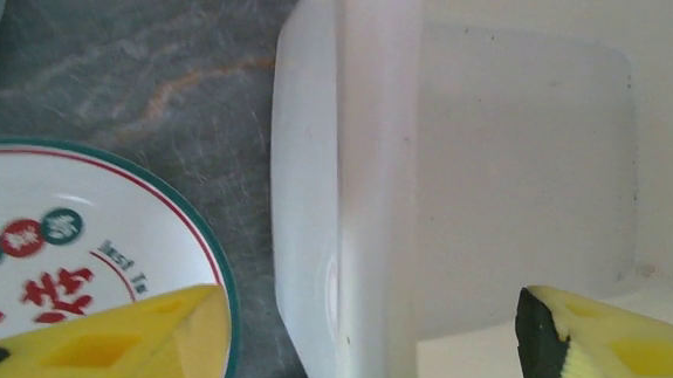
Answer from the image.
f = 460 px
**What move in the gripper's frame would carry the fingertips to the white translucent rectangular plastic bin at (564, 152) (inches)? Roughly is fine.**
Using the gripper's own axes, the move from the fingertips to the white translucent rectangular plastic bin at (564, 152) is 5 in to the right, 3 in down and 9 in forward.

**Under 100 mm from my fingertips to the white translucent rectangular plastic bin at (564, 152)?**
Nope.

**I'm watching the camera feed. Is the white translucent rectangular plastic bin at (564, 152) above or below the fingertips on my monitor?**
The white translucent rectangular plastic bin at (564, 152) appears above the fingertips in the shot.

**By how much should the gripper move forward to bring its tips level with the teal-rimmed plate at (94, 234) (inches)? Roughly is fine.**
The remaining forward travel before the fingers are even with the teal-rimmed plate at (94, 234) is 4 in.

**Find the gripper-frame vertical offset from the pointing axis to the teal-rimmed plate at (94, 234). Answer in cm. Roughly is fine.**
The TCP, moving up or down in the tool frame to center on the teal-rimmed plate at (94, 234), needs to go 6 cm down.

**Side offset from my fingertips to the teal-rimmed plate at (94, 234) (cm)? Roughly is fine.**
For the fingers to line up with the teal-rimmed plate at (94, 234), the hand should shift 12 cm to the left.

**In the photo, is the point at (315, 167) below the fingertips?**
Nope.

